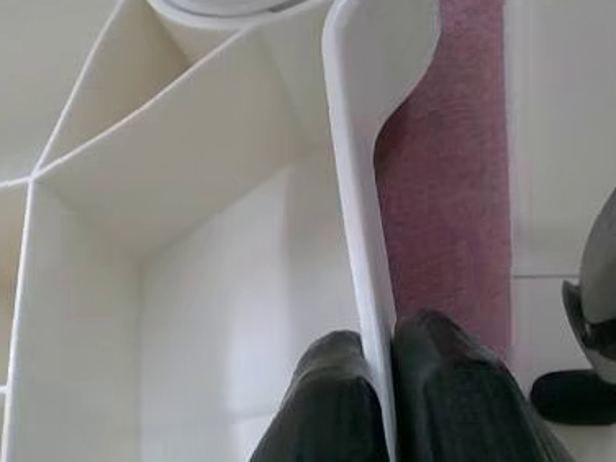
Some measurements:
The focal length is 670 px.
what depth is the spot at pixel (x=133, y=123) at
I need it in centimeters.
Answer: 14.4 cm
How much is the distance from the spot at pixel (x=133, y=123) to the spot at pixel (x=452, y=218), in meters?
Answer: 0.073 m
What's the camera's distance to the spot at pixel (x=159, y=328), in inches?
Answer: 6.3 in
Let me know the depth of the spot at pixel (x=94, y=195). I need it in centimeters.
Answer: 15.3 cm
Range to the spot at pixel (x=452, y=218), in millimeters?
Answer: 153 mm
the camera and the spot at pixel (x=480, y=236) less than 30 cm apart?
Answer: Yep
